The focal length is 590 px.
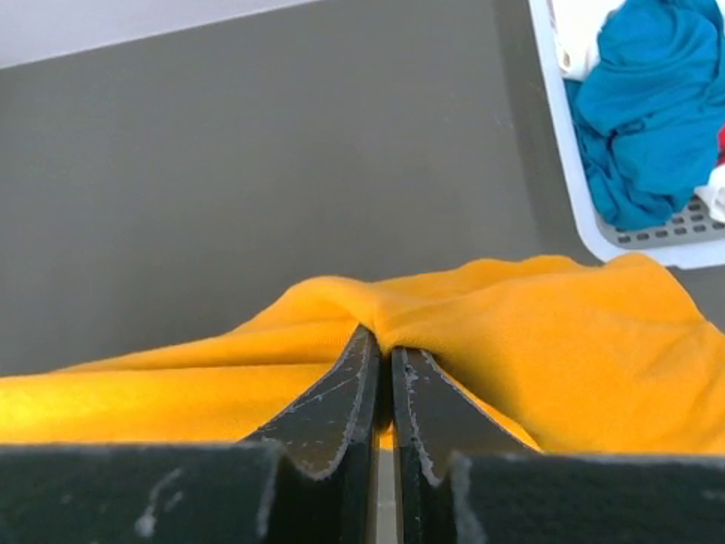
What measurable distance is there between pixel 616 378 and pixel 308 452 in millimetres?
91

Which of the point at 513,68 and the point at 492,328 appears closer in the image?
the point at 492,328

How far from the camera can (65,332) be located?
60.6 centimetres

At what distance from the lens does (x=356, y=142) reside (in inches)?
23.03

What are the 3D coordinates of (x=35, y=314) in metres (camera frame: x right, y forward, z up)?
(-0.333, 0.619, -0.043)

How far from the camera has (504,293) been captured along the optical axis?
133 millimetres

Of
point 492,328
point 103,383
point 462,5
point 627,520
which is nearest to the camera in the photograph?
point 627,520

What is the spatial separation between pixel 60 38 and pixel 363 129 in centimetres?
37.7

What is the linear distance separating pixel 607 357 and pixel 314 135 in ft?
1.65

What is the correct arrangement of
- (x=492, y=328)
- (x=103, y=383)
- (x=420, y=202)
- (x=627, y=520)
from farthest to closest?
(x=420, y=202)
(x=103, y=383)
(x=492, y=328)
(x=627, y=520)

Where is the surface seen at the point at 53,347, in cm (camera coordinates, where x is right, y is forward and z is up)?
(-30.7, 60.4, -7.5)

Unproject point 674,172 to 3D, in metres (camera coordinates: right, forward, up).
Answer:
(0.230, 0.413, 0.073)

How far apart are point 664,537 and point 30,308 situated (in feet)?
2.27

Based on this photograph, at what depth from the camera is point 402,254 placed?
54.4 centimetres

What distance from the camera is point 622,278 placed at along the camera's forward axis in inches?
5.41

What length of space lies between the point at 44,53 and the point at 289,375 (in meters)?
0.72

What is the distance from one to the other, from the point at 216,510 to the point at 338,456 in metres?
0.04

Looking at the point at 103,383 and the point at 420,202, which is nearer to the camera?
the point at 103,383

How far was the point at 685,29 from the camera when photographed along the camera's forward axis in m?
0.40

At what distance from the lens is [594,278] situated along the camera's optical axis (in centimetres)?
13.6

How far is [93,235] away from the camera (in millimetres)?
628

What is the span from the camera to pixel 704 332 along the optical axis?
14.5cm

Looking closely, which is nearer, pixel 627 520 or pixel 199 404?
pixel 627 520
